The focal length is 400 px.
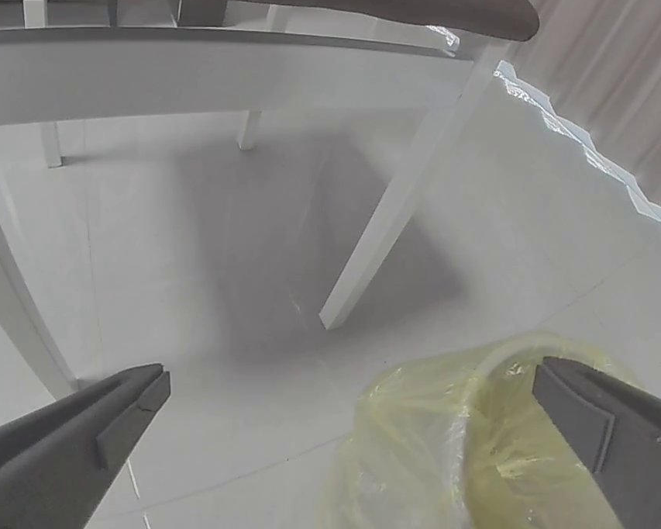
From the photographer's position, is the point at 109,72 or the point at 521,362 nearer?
the point at 109,72

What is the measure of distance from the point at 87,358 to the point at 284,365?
23.1 centimetres

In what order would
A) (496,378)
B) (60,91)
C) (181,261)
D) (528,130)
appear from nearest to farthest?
(60,91) → (496,378) → (181,261) → (528,130)

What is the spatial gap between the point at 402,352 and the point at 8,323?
0.462 meters

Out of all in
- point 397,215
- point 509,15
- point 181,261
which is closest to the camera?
point 509,15

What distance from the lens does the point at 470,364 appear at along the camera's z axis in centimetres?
28.7

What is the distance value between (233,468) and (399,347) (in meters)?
0.268

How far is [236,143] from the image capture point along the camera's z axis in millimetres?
715

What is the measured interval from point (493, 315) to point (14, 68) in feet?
2.236

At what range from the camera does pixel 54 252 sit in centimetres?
48.0

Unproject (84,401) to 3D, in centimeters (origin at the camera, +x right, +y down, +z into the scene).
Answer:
(-5.2, 3.1, 7.9)

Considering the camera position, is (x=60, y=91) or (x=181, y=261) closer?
(x=60, y=91)

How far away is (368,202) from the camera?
73.0cm

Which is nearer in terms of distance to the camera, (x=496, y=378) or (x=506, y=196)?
(x=496, y=378)

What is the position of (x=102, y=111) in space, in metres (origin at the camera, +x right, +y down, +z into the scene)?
(-0.108, -0.067, 0.163)

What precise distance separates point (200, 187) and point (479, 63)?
492 millimetres

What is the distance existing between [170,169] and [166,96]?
497mm

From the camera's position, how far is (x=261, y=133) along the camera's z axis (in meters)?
0.752

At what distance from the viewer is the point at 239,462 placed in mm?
420

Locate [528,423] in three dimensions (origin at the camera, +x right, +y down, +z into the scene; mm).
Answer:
(191, 163, 369)

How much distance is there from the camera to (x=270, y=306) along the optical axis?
54.5 centimetres

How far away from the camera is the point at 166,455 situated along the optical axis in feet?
1.312

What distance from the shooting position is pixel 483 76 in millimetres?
265
